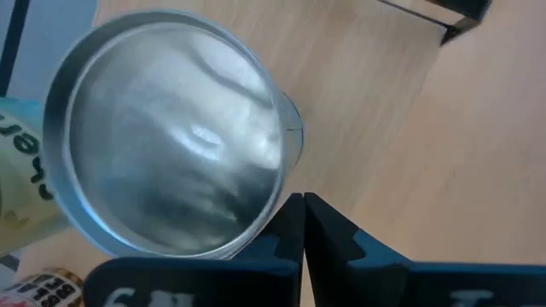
- How far from the camera would you say the surface at x=190, y=43 is, in centimetres?
= 9.5
- what is distance of the surface at x=36, y=232 to the camera
(Unit: centimetres)
= 11.1
- Is the camera more than 40 centimetres away from the surface at x=479, y=61? (Y/N)
= N
- What's the spatial distance between the surface at x=35, y=139 and the surface at x=44, y=194, in centimetres?
= 2.2
- Determine the distance from the surface at x=190, y=43 to the surface at x=36, y=232. (Unit: centimetres)
= 9.8
